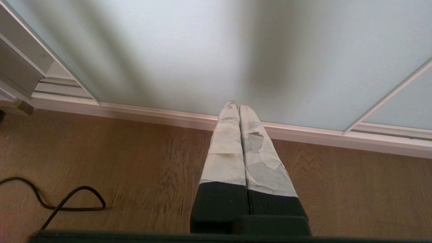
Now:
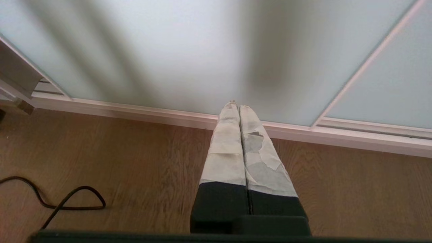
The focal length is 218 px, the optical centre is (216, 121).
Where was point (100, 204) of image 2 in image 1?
[99, 205]
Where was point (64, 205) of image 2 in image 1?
[63, 206]
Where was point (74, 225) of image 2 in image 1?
[74, 226]
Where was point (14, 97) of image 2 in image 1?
[14, 98]
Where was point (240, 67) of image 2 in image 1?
[240, 68]
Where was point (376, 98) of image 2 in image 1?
[377, 98]
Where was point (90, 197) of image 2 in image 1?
[90, 198]
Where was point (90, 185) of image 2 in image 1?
[90, 185]
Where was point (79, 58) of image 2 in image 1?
[79, 59]
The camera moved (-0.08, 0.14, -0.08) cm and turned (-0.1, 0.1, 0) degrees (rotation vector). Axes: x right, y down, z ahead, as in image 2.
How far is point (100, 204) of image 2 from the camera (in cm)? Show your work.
In image 1: (99, 205)
Lens distortion: small
Corrected for the turn = (99, 205) rotated by (0.1, -0.1, 0) degrees = (99, 205)
Shift in x = 99 - 100 = -1 px, too small to triangulate
Depth: about 66.5 cm
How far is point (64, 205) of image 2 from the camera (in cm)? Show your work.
In image 1: (63, 206)
Lens distortion: small
Corrected for the turn = (63, 206) rotated by (0.1, -0.1, 0) degrees = (63, 206)
Shift in x = 63 - 64 = -1 px, too small to triangulate
Depth: about 66.4 cm
